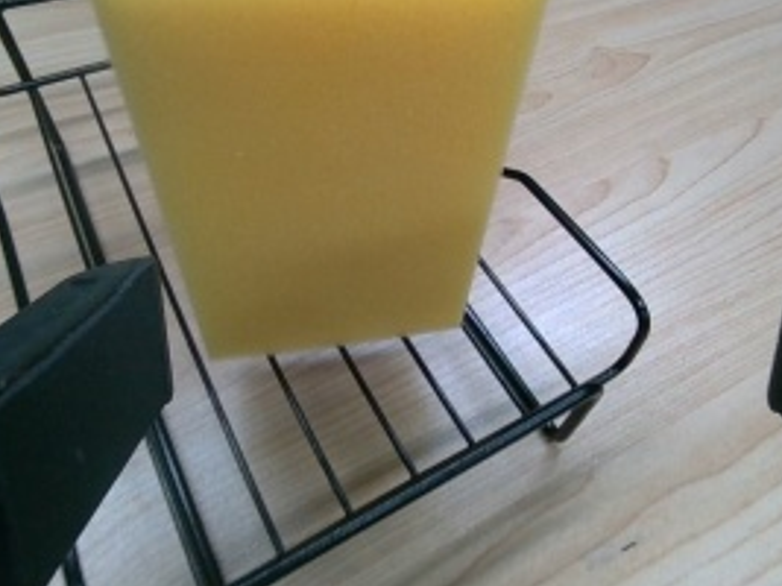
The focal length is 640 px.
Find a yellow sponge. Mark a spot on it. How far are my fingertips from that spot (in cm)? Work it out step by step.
Where the fingertips would meet: pixel (458, 288), depth ≈ 11.4 cm
Yellow sponge: pixel (320, 19), depth ≈ 9.8 cm
Ahead = object depth − fingertip depth = 9.8 − 11.4 = -1.6 cm
Right of the fingertips ≈ -2.3 cm
Down from the fingertips ≈ -4.3 cm
Distance = √(ahead² + right² + down²) = √((-1.6)² + (-2.3)² + (-4.3)²) = 5.1 cm
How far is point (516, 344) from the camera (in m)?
0.220
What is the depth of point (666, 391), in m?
0.214
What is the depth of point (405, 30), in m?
0.101
